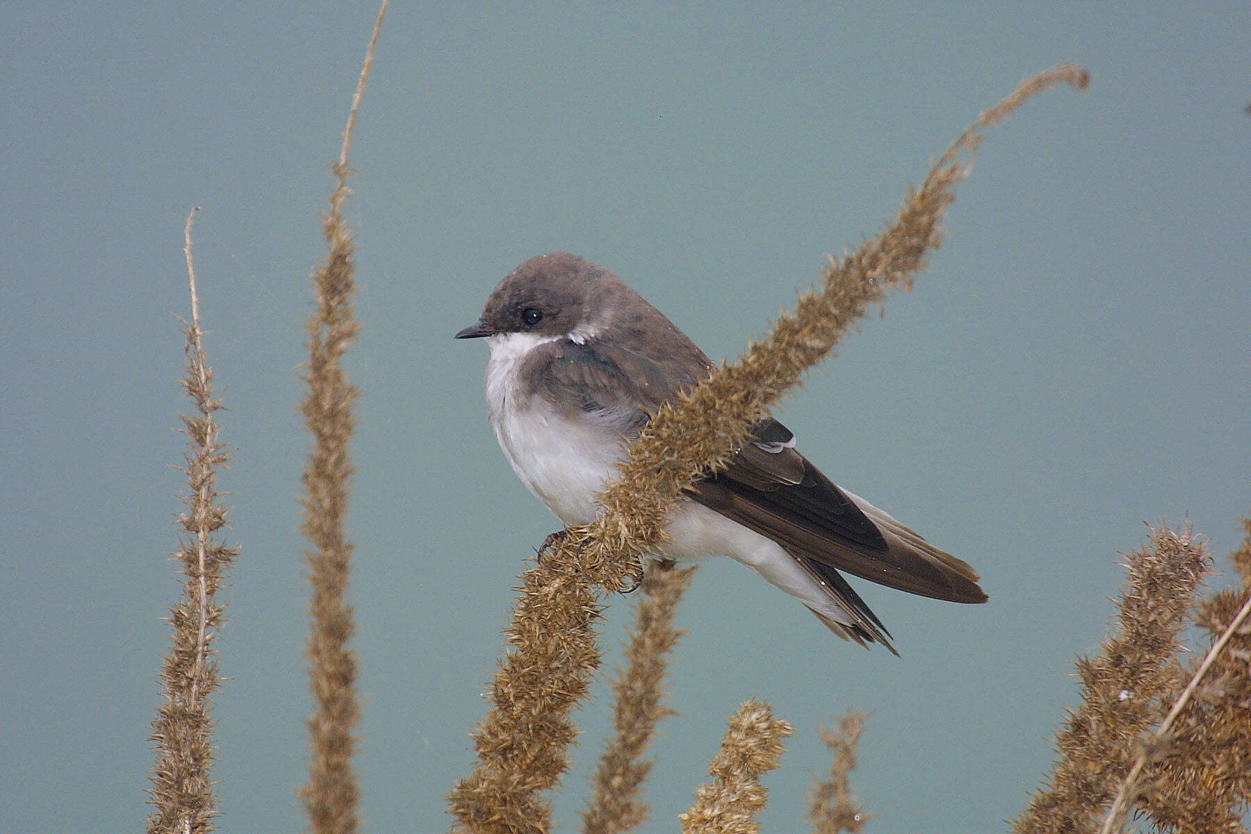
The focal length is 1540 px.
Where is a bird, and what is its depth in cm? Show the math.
Pixel: (737, 508)
Endpoints: (481, 313), (981, 602)
Size in pixels = sqrt((981 - 481)^2 + (602 - 313)^2) = 578 px
Real size ≈ 12.6 cm
Depth = focal length * real size / size in pixels = 1540 * 12.6 / 578 = 33.6 cm
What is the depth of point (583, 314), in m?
0.352
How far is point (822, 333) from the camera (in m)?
0.207
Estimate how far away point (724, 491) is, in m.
0.323
